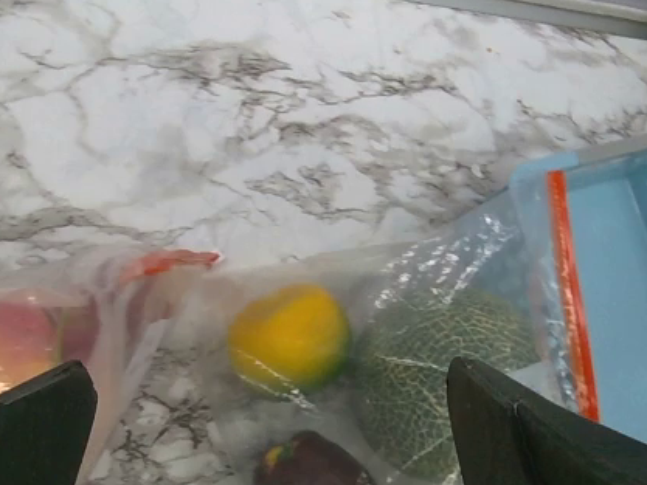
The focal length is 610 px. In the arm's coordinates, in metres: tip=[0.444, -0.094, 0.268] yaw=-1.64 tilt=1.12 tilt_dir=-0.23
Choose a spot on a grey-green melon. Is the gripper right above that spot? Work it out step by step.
Grey-green melon: pixel (411, 341)
Going straight down, the gripper lands at: (158, 408)
Error right in the picture ≈ 0.125 m
Error up in the picture ≈ 0.034 m
Picture right, in the arm's axes = (cos(yaw), sin(yaw)) = (cos(-1.64), sin(-1.64)) = (-0.069, -0.998)
Picture up, in the arm's axes = (-sin(yaw), cos(yaw)) = (0.998, -0.069)
Move = error right × picture right + error up × picture up = 0.125 × (-0.069, -0.998) + 0.034 × (0.998, -0.069) = (0.025, -0.127) m
Target = tip + move = (0.444, -0.094) + (0.025, -0.127) = (0.469, -0.221) m
Length of the move = √(0.025² + (-0.127)²) = 0.129 m
Lined up (within 0.02 m)? 0.129 ≥ 0.02, so no
